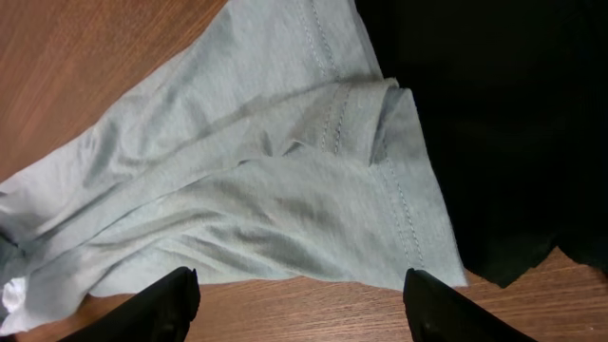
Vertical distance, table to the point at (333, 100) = 2.7 cm.
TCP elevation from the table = 8.9 cm.
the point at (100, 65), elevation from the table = 0.0 cm.
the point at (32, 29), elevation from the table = 0.0 cm.
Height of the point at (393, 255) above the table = 2.0 cm.
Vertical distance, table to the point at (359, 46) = 1.8 cm.
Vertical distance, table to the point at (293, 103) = 2.0 cm.
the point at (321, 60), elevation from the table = 1.5 cm.
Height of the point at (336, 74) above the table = 1.5 cm.
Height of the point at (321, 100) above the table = 2.3 cm.
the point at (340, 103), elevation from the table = 2.9 cm.
